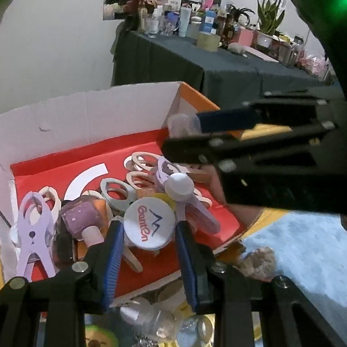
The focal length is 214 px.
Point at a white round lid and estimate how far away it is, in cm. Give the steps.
Location: (147, 219)
Edge pixels: (145, 197), (154, 250)
Size in the image = √((154 − 145)² + (250 − 197)²) = 54 px
Physical size ≈ 3.2 cm
Depth = focal length × physical size ÷ size in the image = 214 × 3.2 ÷ 54 = 12.7 cm
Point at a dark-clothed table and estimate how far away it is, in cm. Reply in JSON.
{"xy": [201, 66], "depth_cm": 57.0}
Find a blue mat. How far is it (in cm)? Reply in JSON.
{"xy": [299, 245], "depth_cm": 23.9}
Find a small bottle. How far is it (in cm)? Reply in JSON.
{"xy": [149, 316], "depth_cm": 15.4}
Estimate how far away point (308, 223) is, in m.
0.26
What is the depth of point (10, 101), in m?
0.92
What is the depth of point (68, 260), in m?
0.18
